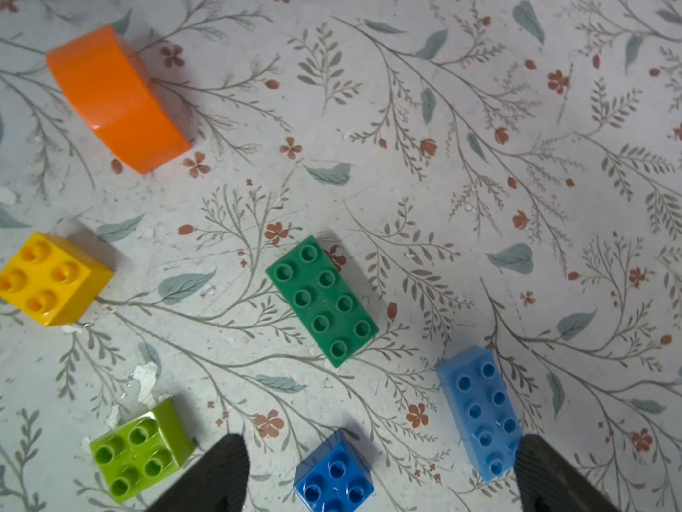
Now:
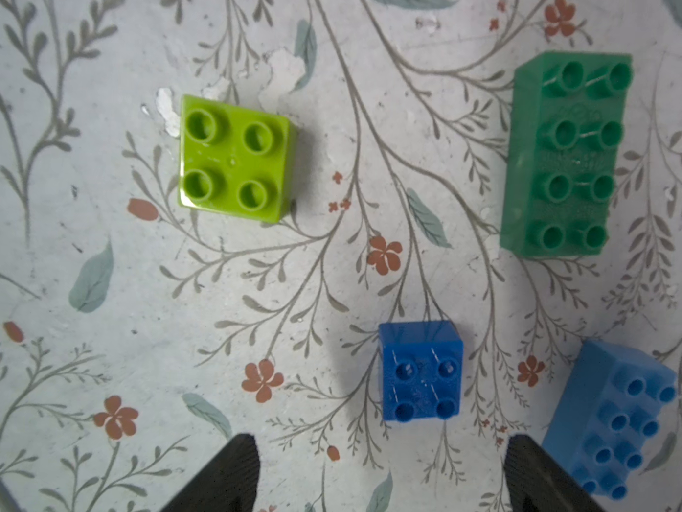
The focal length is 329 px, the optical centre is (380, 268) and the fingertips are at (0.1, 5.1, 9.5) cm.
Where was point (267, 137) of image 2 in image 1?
[144, 429]
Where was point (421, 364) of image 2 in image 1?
[321, 479]
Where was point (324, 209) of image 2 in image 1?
[214, 428]
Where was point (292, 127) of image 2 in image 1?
[166, 401]
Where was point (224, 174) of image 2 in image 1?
[133, 466]
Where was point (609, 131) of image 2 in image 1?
[324, 278]
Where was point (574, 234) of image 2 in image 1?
[349, 338]
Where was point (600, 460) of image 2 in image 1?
[487, 444]
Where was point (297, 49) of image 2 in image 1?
[145, 359]
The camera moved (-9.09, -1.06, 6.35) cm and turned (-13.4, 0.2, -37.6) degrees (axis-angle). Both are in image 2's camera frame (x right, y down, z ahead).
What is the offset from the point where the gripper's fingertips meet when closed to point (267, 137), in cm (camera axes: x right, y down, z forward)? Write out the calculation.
In image 1: (144, 429)
Lens distortion: small
Corrected for the turn = (144, 429) rotated by (13.4, -0.2, 37.6) degrees = (125, 180)
Disparity in x = 125 - 267 = -142 px
Pixels from centre = 125 - 380 = -255 px
Depth = (focal length * move right - pixels from centre * move ahead) / disparity = (329 * (-9.09) - (-255) * 6.35) / (-142) = (-2990.61 - (-1619.25)) / (-142) = -1371.36 / (-142) = 9.7 cm
Right of the camera ~ -3.3 cm
Down from the camera ~ -3.6 cm
From the fingertips = (right, down, depth) - fingertips = (-3.3, -3.6, 9.7) - (0.1, 5.1, 9.5) = (-3.4, -8.7, 0.2) cm
Would closing now pinch that exact spot? no
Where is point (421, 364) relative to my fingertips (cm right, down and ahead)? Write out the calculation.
In image 1: (321, 479)
Lens distortion: small
Corrected for the turn = (321, 479) rotated by (13.4, -0.2, 37.6) degrees = (242, 318)
Disparity in x = 242 - 421 = -179 px
Pixels from centre = 242 - 380 = -138 px
Depth = (focal length * move right - pixels from centre * move ahead) / disparity = (329 * (-9.09) - (-138) * 6.35) / (-179) = (-2990.61 - (-876.3)) / (-179) = -2114.31 / (-179) = 11.8 cm
Right of the camera ~ 1.4 cm
Down from the camera ~ 3.2 cm
From the fingertips = (right, down, depth) - fingertips = (1.4, 3.2, 11.8) - (0.1, 5.1, 9.5) = (1.3, -1.9, 2.3) cm
Would closing now pinch that exact spot? no
